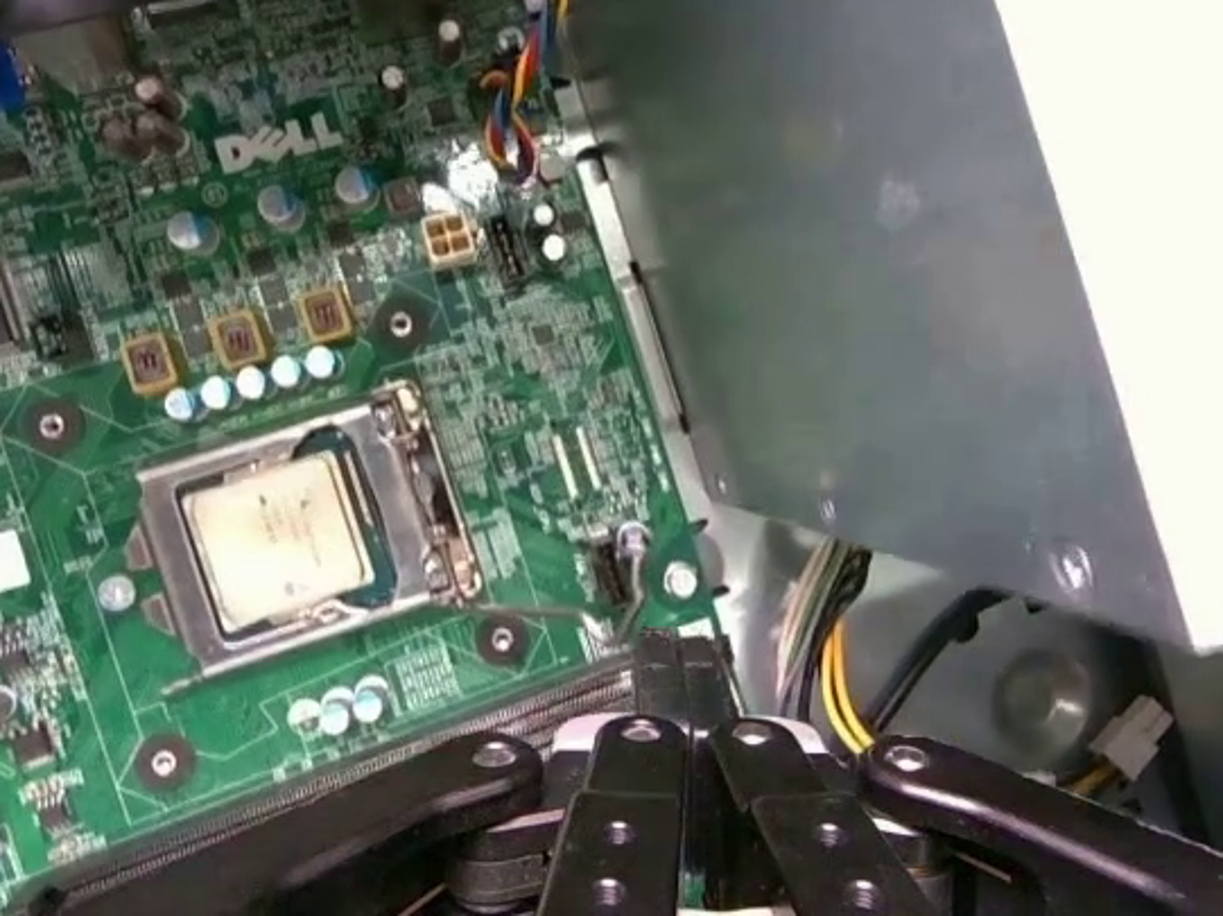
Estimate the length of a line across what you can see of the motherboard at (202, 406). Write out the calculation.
True span ~ 15.6 cm
Edge pixels: (98, 90), (322, 769)
Apparent span = sqrt((322 - 98)**2 + (769 - 90)**2) = 715 px
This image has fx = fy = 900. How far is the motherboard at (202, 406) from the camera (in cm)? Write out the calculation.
Depth = focal length * true span / apparent span = 900 * 15.6 / 715 = 19.6 cm
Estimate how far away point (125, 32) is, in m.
0.190
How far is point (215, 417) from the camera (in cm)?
19.3
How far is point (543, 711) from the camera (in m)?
0.206
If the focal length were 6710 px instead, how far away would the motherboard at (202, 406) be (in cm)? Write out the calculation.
Depth = focal length * true span / apparent span = 6710 * 15.6 / 715 = 146.4 cm
